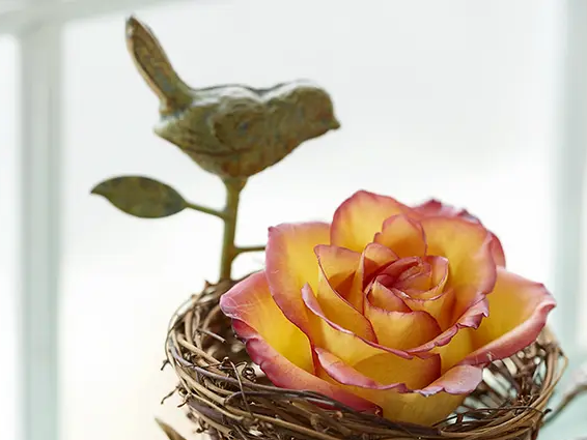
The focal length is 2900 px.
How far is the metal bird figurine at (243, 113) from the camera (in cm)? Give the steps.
Edges: (126, 44), (339, 124)
Physical size: about 6.0 cm
Apparent size = sqrt((339 - 126)^2 + (124 - 44)^2) = 228 px
Depth = focal length * physical size / apparent size = 2900 * 6.0 / 228 = 76.3 cm
